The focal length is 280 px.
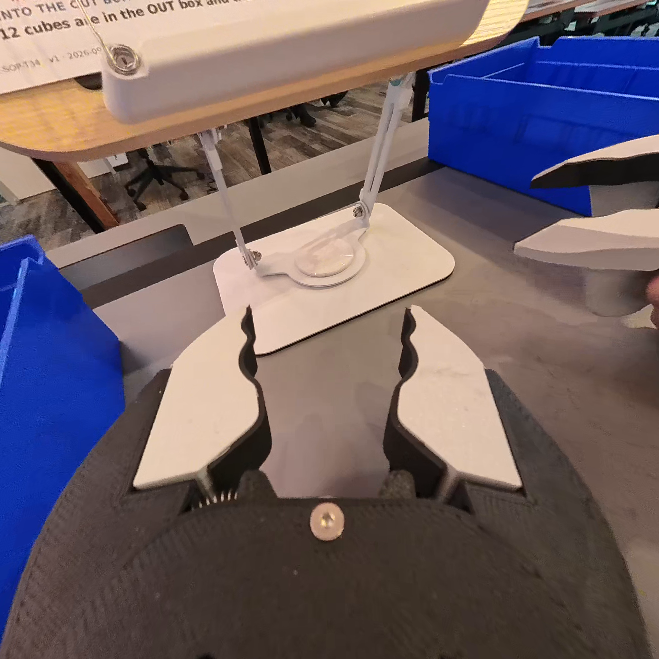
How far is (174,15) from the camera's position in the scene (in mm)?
129

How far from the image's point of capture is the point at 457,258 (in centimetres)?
27.7

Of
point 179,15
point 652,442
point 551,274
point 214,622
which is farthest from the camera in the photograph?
point 551,274

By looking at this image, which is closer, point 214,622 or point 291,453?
point 214,622

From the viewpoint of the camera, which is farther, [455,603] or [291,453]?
[291,453]

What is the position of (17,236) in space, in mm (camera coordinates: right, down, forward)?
(-2619, -783, 2322)

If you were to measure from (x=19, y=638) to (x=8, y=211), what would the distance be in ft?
13.84

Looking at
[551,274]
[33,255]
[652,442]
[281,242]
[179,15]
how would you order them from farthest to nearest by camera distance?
[281,242], [551,274], [33,255], [652,442], [179,15]

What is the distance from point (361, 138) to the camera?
278.4 cm

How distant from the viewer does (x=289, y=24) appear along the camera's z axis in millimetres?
122

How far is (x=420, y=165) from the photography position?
0.42m

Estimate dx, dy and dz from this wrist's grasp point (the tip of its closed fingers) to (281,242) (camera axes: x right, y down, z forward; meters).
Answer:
(-0.056, -0.092, 0.184)

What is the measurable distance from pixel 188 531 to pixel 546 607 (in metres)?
0.06

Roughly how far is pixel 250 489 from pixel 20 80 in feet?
0.61

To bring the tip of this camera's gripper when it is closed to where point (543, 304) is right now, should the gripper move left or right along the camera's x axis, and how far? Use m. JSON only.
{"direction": "right", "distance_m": 0.178}

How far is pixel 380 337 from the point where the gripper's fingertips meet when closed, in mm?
97

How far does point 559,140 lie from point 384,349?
28.0 cm

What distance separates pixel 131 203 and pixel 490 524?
3178 mm

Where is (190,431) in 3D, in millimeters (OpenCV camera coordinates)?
(-34, 25, 69)

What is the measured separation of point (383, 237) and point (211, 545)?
0.31 meters

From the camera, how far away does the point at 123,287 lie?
316 millimetres

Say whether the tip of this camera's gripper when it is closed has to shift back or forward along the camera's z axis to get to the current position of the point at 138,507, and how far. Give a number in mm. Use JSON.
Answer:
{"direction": "back", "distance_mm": 88}

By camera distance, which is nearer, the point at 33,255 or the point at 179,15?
the point at 179,15

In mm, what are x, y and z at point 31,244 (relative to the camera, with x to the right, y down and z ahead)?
(-209, -60, 194)

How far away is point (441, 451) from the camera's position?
0.06 meters

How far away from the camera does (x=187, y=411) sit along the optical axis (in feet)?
0.24

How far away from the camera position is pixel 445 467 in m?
0.06
